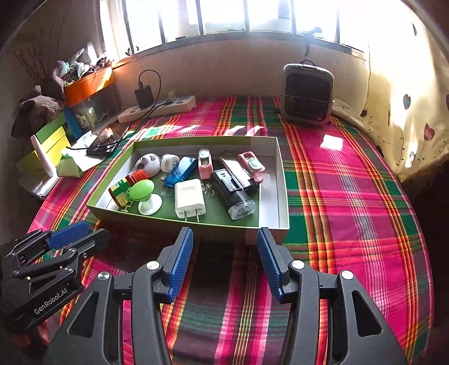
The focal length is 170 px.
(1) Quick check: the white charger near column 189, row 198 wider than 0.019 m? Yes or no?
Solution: yes
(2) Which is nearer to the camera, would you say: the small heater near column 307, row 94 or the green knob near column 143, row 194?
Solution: green knob
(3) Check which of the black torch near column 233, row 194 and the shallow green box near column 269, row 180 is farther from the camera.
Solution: shallow green box
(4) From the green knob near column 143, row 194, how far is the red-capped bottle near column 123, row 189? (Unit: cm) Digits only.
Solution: 4.1
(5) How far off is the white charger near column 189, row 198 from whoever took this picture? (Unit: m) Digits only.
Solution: 0.186
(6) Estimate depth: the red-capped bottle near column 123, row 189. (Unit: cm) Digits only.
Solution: 19.8
